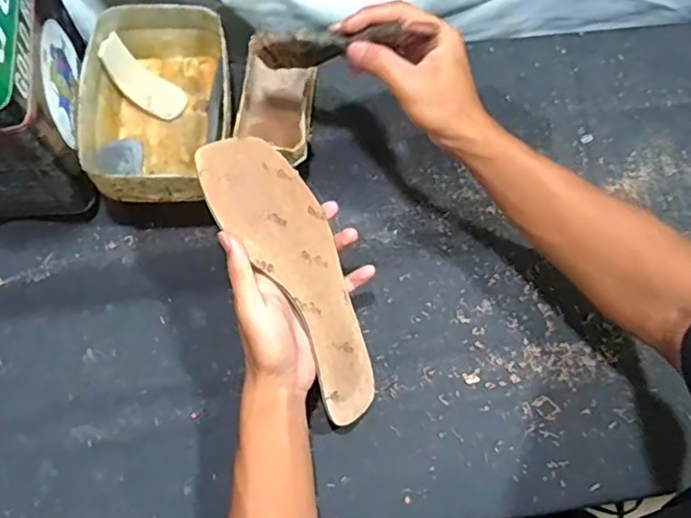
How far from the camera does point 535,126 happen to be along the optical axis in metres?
0.627

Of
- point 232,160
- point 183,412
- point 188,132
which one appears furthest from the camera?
point 188,132

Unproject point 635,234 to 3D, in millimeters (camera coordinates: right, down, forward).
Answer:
(211, -18, 443)

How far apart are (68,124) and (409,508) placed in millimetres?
422

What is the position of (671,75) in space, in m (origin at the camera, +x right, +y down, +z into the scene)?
(0.348, -0.195, 0.650)

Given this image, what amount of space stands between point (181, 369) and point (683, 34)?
630mm

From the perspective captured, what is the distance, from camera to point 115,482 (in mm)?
494

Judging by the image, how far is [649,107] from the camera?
634mm

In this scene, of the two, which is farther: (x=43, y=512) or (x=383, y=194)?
(x=383, y=194)

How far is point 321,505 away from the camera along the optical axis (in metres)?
0.495

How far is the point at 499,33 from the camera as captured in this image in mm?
918

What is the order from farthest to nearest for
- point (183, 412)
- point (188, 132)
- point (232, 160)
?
point (188, 132) → point (183, 412) → point (232, 160)

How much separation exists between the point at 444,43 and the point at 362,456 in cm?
33.6

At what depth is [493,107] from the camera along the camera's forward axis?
63.3cm

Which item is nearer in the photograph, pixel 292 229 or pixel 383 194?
pixel 292 229

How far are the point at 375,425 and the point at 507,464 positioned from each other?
115mm

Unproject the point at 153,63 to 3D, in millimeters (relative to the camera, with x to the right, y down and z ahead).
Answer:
(-191, -195, 608)

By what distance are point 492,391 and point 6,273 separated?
0.461 m

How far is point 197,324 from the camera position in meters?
0.542

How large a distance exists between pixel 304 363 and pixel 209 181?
153 millimetres

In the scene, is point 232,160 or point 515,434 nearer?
point 232,160

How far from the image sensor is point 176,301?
0.549 m

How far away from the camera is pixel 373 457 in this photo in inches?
20.01
